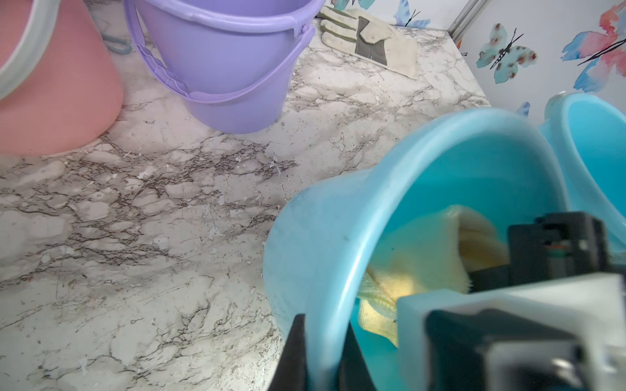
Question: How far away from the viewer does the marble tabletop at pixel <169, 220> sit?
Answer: Depth: 271 millimetres.

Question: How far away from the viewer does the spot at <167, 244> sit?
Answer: Depth: 262 millimetres.

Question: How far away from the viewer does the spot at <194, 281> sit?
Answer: Depth: 258 millimetres.

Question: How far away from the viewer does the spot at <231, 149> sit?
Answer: Depth: 324 millimetres.

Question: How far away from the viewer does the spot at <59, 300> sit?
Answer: Depth: 220 millimetres.

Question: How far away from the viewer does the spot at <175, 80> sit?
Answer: Depth: 240 millimetres.

